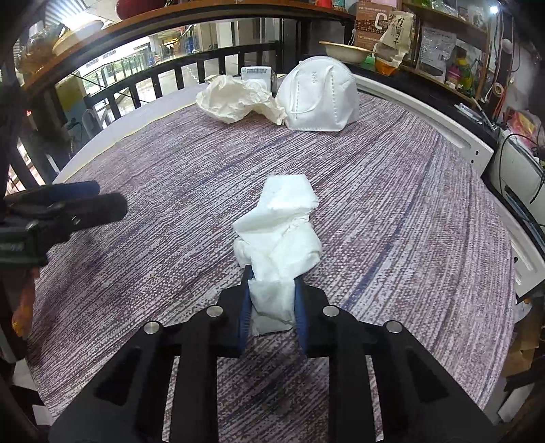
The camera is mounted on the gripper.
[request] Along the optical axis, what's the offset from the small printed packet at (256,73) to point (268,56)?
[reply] 900mm.
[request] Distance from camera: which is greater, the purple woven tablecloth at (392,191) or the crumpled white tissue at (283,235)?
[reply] The purple woven tablecloth.
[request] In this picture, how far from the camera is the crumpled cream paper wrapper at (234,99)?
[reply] 236mm.
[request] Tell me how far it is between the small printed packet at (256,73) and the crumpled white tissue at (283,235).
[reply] 266mm.
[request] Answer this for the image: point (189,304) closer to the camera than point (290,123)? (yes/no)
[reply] Yes.
